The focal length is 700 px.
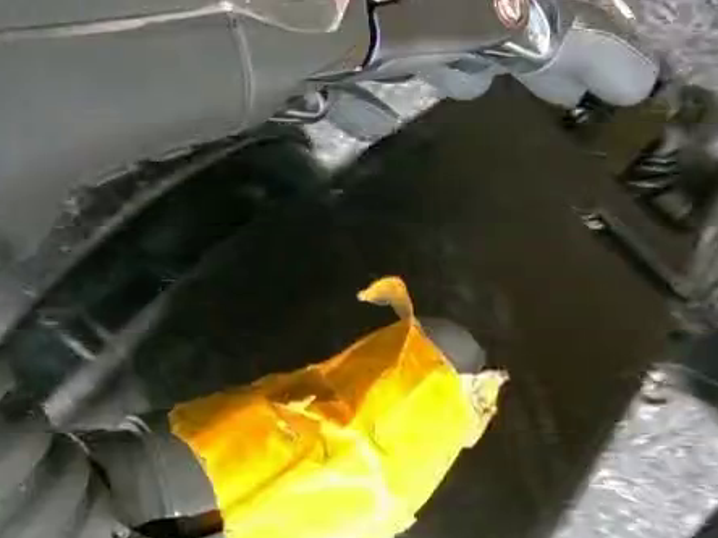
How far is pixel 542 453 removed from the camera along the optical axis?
157 mm

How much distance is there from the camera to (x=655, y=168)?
0.673 feet

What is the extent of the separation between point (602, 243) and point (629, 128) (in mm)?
44

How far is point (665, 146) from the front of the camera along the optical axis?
208 millimetres

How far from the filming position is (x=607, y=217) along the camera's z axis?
0.632 ft

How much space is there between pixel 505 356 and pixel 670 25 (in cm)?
47.2

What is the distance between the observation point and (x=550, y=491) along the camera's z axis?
0.154 m

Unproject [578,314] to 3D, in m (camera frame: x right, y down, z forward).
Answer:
(0.058, 0.012, 0.177)

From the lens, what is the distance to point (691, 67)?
527 mm

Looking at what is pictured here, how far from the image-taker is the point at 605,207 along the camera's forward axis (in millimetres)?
194

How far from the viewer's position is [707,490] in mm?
621

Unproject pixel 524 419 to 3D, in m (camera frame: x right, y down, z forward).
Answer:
(0.039, 0.036, 0.160)

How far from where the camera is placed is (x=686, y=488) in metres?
0.630

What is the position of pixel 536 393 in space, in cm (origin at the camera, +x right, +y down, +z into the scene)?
(4.3, 3.0, 16.4)
